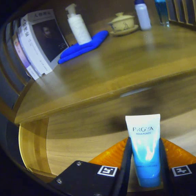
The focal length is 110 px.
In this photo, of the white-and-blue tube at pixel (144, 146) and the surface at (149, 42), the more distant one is the surface at (149, 42).
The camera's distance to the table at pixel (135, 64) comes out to 131 millimeters.
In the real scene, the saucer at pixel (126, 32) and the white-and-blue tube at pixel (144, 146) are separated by 303 millimeters, point to point.
